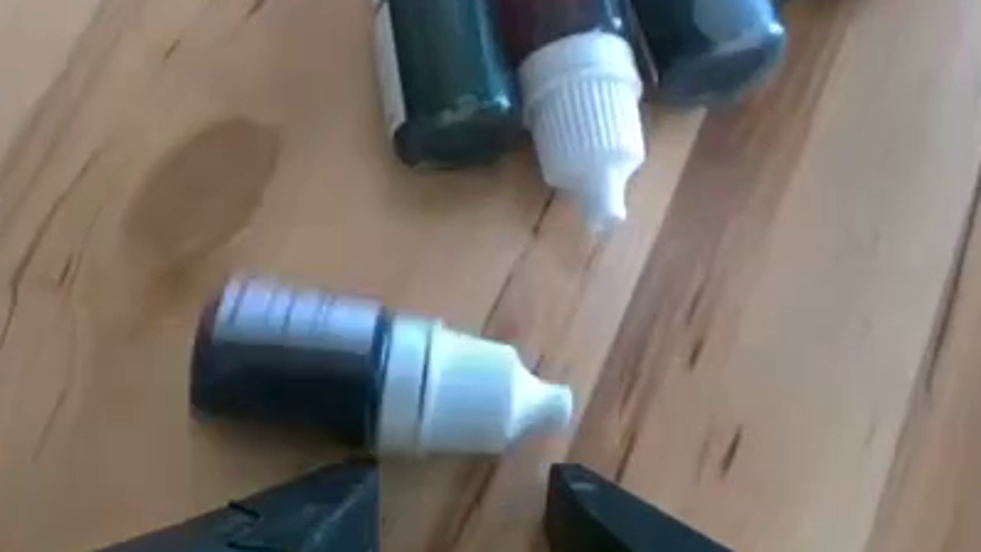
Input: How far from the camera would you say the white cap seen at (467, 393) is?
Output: Estimated at 10.0 centimeters.
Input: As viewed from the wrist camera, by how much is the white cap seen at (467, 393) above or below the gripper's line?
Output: Should be 1.6 centimeters up.
